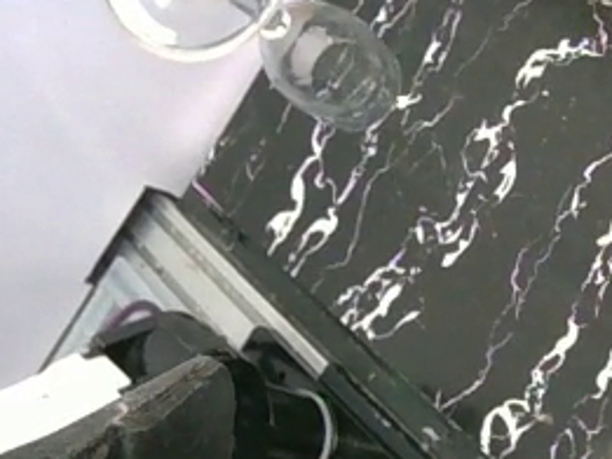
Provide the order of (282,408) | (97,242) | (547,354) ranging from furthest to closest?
(97,242), (282,408), (547,354)

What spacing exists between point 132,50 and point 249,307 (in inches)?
8.59

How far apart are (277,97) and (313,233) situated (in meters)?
0.131

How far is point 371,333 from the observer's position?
65.5 centimetres

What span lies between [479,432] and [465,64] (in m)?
0.246

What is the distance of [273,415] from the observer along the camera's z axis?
602mm

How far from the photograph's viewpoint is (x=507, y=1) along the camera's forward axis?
2.168ft

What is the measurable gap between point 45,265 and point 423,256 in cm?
35.0

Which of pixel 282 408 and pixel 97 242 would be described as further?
pixel 97 242

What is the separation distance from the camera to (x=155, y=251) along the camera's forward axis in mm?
848

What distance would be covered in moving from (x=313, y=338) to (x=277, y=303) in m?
0.048

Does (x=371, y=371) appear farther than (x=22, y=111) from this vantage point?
No

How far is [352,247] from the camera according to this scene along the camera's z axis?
2.268 feet

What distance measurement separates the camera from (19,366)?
0.893 m

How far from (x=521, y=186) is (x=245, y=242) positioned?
0.803 ft

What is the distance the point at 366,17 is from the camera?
756 millimetres

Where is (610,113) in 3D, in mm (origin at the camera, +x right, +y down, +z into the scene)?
(176, -68, 573)

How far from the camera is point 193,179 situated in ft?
2.800

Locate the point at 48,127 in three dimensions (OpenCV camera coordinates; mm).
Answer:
(-182, -74, 809)

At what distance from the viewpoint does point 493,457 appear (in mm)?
558

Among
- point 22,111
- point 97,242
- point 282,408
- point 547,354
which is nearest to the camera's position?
point 547,354

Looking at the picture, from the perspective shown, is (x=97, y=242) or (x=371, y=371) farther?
(x=97, y=242)

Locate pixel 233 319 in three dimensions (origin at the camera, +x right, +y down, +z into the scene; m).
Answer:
(-0.048, 0.065, 0.757)
